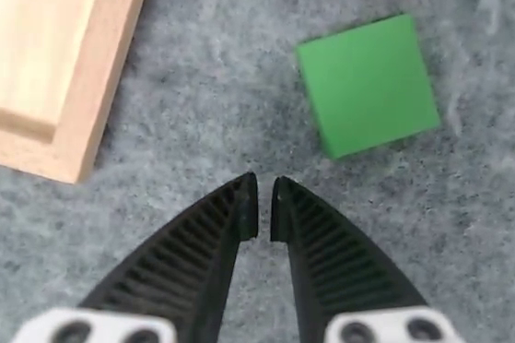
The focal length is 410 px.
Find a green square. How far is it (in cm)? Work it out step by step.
Pixel: (365, 75)
Opposite edges: (311, 103), (424, 70)
Size in the image = √((424 - 311)² + (103 - 70)²) = 118 px
Physical size ≈ 3.5 cm
Distance from the camera = focal length · physical size / size in the image = 410 · 3.5 / 118 = 12.2 cm
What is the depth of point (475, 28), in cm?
13.5
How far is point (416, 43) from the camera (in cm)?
12.4
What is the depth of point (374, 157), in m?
0.134
